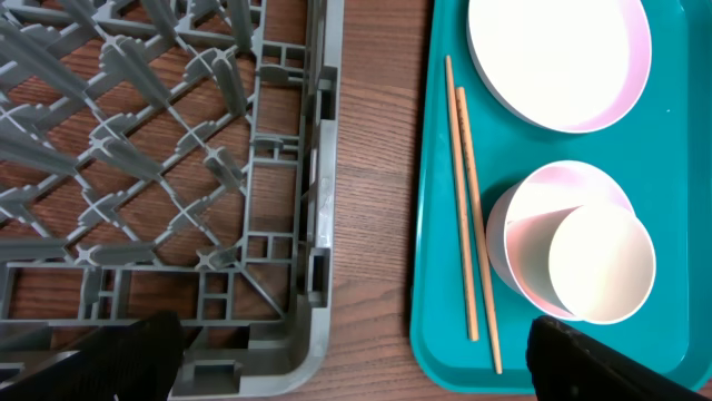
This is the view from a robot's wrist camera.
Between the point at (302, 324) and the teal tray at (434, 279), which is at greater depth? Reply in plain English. The teal tray at (434, 279).
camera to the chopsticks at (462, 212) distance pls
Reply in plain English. 30.2 centimetres, roughly.
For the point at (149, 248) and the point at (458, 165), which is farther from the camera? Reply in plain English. The point at (458, 165) is the more distant one.
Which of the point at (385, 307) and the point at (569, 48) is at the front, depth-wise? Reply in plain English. Closer: the point at (385, 307)
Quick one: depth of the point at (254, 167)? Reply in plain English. It's roughly 26.9 centimetres from the lens.
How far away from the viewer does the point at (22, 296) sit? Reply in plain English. Its depth is about 23.5 centimetres.
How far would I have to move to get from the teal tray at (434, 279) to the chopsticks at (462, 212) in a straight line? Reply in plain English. About 6.0 centimetres.
